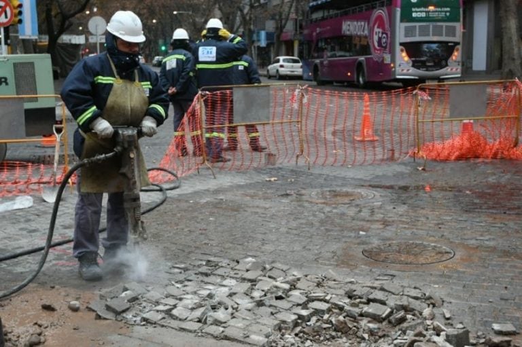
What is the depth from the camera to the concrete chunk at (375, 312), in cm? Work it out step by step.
Opposite edges: (363, 308), (389, 315)
Physical size parallel to the image plane ≈ 17.7 cm
Size in the image = √((389 - 363)² + (315 - 308)²) = 27 px
Focal length ≈ 670 px
Depth = focal length · physical size / size in the image = 670 · 17.7 / 27 = 439.2 cm
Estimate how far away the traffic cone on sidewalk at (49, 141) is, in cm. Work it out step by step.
Opposite edges: (40, 141), (56, 141)
Physical size parallel to the image plane ≈ 25.0 cm
Size in the image = 56 - 40 = 16 px
Depth = focal length · physical size / size in the image = 670 · 25.0 / 16 = 1046.9 cm
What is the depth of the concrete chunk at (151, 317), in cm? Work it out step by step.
Opposite edges: (143, 314), (162, 319)
Physical size parallel to the image plane ≈ 13.2 cm
Size in the image = √((162 - 143)² + (319 - 314)²) = 20 px
Depth = focal length · physical size / size in the image = 670 · 13.2 / 20 = 442.2 cm
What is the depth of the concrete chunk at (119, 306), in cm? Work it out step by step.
Opposite edges: (105, 305), (130, 305)
Physical size parallel to the image plane ≈ 17.5 cm
Size in the image = 130 - 105 = 25 px
Depth = focal length · physical size / size in the image = 670 · 17.5 / 25 = 469.0 cm
